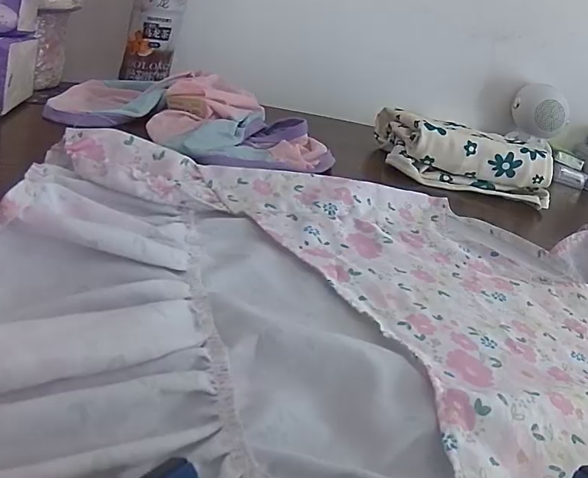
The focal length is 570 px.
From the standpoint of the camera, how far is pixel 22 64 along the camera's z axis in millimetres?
489

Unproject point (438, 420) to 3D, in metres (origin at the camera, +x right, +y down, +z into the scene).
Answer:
(0.051, 0.065, 0.191)

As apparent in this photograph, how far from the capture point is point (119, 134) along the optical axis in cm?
35.0

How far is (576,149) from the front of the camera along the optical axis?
815 millimetres

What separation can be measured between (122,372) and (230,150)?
0.294m

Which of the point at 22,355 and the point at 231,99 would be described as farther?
the point at 231,99

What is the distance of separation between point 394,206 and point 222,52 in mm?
403

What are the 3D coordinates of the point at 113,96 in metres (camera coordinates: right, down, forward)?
(-0.183, -0.147, 0.545)

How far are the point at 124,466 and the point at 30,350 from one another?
4.6cm

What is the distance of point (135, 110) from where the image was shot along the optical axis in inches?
20.17

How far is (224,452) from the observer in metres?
0.163

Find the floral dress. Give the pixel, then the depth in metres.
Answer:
(463, 333), 0.274 metres

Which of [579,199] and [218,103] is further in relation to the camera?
[579,199]

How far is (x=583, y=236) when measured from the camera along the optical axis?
0.393m

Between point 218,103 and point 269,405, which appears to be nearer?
point 269,405

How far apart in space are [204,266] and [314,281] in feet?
0.184

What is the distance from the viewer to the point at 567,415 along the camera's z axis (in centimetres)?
21.6

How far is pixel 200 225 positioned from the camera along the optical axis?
31.3cm
